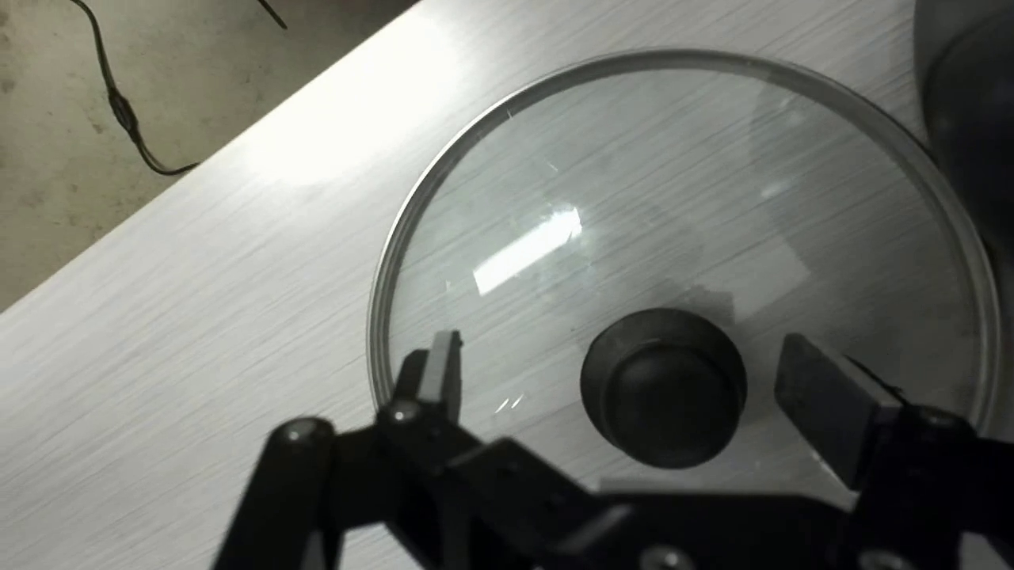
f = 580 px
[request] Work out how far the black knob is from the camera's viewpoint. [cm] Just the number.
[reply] 18.8
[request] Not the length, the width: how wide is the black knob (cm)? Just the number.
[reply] 5.5
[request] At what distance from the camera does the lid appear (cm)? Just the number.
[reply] 23.3
